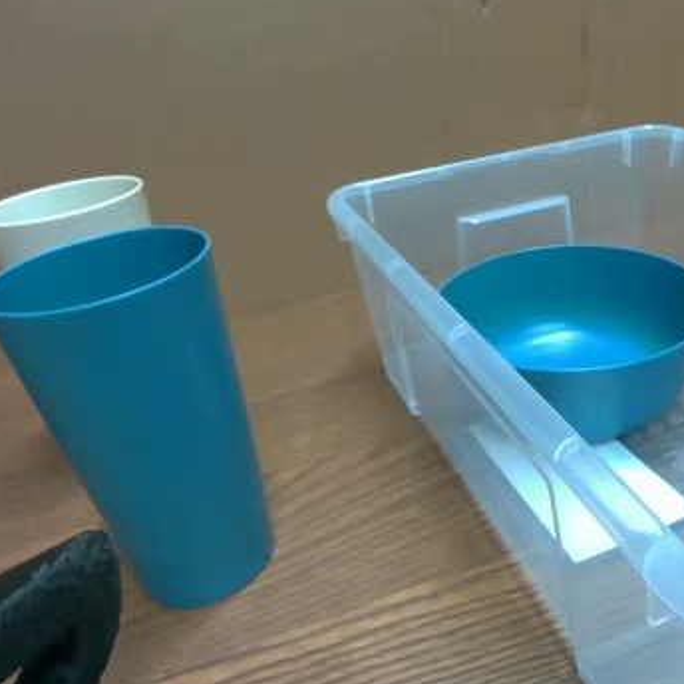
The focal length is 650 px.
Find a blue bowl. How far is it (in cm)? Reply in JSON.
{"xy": [589, 313], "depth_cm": 46.6}
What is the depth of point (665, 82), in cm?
65.0
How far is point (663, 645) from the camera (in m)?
0.188
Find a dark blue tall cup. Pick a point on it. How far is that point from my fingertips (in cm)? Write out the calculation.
Where the fingertips would meet: at (433, 565), depth ≈ 9.5 cm
Dark blue tall cup: at (104, 313), depth ≈ 22.9 cm
Ahead = object depth - fingertip depth = 22.9 - 9.5 = 13.4 cm
Right of the fingertips ≈ -11.9 cm
Down from the fingertips ≈ -4.2 cm
Distance = √(ahead² + right² + down²) = √(13.4² + (-11.9)² + (-4.2)²) = 18.4 cm
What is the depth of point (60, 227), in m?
0.339
